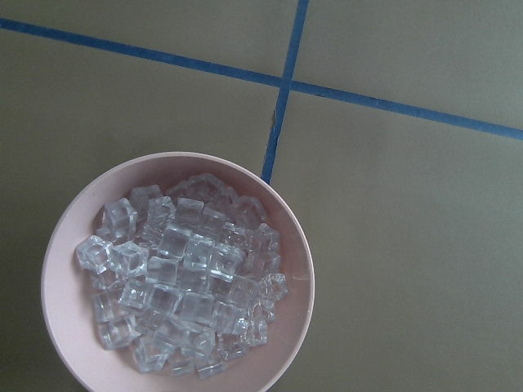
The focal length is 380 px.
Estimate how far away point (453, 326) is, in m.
0.385
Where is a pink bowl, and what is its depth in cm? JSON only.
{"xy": [104, 371], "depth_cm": 30.4}
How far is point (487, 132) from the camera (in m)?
0.389
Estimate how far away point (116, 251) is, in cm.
31.6
